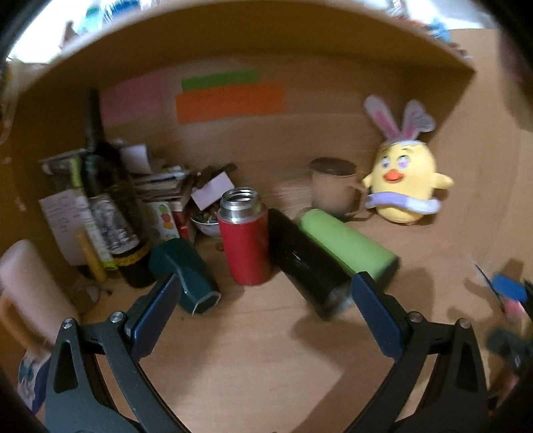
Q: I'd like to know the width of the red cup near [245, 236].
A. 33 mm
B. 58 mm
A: B
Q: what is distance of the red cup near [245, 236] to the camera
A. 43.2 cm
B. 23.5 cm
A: B
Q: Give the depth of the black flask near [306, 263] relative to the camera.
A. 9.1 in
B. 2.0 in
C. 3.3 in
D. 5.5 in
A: A
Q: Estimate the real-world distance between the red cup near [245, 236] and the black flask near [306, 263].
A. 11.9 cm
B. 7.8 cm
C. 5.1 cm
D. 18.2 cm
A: B
